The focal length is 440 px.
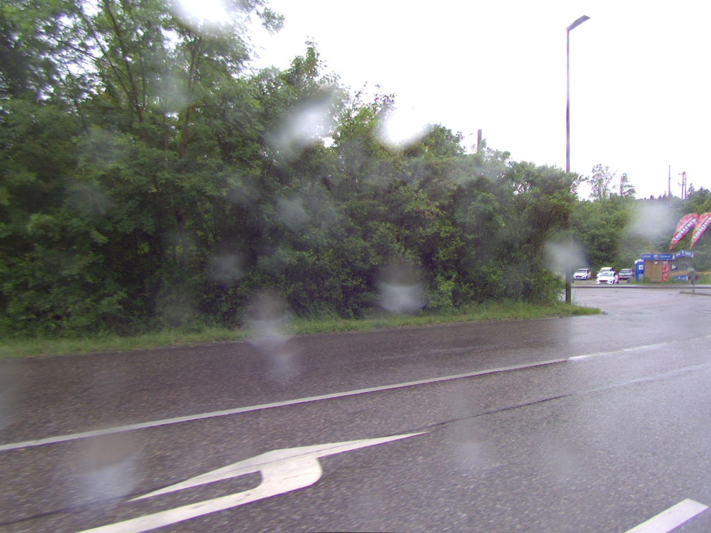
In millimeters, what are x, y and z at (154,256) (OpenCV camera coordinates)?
(-4994, -237, 10858)

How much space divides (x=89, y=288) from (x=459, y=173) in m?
10.7

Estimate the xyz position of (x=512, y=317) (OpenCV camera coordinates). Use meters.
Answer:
(4.23, 1.33, 11.82)

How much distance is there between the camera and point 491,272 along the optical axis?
14.2 meters

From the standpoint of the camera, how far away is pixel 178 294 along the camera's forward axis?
416 inches

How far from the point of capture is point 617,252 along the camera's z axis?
201 feet

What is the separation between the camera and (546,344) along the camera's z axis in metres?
8.03

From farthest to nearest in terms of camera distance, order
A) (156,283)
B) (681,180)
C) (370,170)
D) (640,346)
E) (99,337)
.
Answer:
(681,180)
(370,170)
(156,283)
(99,337)
(640,346)

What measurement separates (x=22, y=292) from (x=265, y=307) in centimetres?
495

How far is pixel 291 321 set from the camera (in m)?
9.81

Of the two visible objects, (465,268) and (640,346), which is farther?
(465,268)

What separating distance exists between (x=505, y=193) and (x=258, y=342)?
10.2 metres

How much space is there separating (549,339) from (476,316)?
3399mm

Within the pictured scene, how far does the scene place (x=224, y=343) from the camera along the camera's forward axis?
8.64 m

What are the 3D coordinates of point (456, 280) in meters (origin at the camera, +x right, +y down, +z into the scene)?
(3.60, 0.50, 15.68)

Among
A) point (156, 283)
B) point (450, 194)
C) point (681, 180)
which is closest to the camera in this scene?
point (156, 283)

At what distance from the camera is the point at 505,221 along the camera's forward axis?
45.4 feet

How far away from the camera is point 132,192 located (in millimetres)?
8868

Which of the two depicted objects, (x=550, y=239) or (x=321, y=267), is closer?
(x=321, y=267)

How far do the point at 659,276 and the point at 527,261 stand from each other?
1218 inches

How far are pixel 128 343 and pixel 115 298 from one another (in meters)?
3.03

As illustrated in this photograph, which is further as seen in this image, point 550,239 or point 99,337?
point 550,239

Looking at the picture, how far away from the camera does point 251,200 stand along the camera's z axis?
34.4ft
